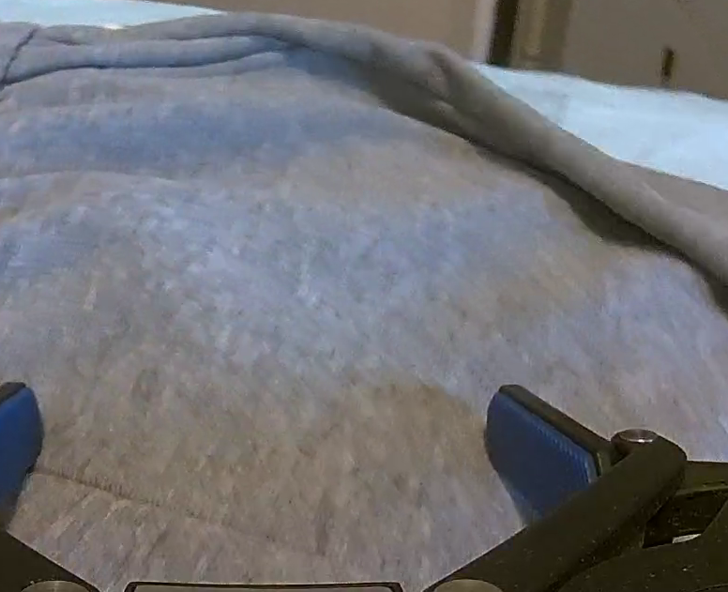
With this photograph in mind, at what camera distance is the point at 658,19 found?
3.731 ft

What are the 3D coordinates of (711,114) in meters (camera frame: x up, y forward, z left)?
(0.100, 0.372, -0.208)

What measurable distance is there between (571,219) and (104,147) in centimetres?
14.5

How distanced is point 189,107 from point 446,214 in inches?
3.41

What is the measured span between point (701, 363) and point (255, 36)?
197 millimetres

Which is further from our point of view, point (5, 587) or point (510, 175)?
point (510, 175)

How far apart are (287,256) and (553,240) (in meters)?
0.08

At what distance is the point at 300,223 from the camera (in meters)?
0.19

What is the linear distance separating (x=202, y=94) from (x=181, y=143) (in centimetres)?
2.3

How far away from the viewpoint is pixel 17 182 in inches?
6.88

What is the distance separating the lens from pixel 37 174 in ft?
0.60

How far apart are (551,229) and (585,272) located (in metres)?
0.02

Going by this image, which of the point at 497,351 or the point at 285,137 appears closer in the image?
the point at 497,351

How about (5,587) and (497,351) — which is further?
(497,351)

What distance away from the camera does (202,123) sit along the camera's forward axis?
0.21 meters

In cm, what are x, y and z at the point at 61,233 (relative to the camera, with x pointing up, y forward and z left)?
(1.5, 16.0, 7.3)

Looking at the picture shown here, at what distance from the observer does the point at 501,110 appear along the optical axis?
23.6cm

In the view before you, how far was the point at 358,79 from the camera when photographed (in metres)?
0.26

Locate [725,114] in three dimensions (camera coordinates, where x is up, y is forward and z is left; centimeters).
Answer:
(10.1, 37.3, -21.9)

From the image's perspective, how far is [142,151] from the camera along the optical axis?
0.20 meters

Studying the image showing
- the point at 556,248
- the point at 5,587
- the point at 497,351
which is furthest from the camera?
the point at 556,248

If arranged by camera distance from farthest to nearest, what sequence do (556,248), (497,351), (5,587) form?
(556,248) → (497,351) → (5,587)

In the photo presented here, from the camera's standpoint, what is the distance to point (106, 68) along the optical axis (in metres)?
0.22
